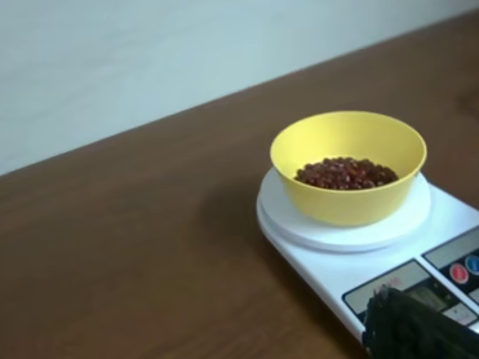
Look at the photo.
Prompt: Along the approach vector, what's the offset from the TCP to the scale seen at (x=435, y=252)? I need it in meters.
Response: About 0.181 m

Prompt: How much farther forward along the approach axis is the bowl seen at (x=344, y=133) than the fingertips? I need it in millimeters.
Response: About 294 mm

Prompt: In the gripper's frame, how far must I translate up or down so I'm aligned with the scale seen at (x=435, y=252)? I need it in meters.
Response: 0.130 m down

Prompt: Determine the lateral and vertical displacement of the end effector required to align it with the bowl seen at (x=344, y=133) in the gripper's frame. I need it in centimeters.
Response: 15.5 cm to the right, 8.0 cm down

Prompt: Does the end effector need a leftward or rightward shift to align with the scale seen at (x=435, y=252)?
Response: Right

